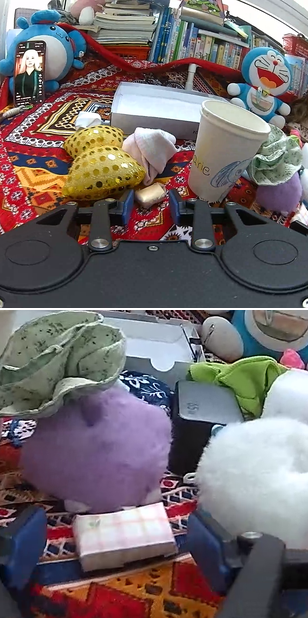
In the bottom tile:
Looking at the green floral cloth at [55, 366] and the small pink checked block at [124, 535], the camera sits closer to the small pink checked block.
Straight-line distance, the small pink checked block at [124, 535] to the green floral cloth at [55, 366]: 0.095 m.
